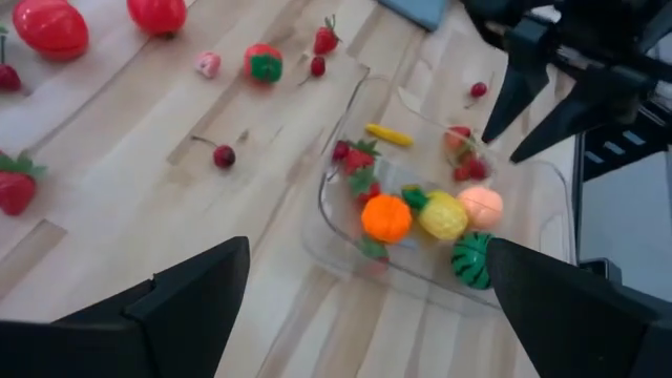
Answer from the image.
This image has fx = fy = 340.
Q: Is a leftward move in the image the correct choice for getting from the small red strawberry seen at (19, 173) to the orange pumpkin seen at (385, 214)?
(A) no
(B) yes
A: (A) no
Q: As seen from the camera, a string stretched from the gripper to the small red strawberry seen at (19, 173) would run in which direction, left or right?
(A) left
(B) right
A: (A) left
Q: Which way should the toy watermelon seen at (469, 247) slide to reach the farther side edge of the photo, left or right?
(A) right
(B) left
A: (B) left
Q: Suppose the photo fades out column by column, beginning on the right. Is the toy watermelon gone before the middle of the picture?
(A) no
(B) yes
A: (B) yes
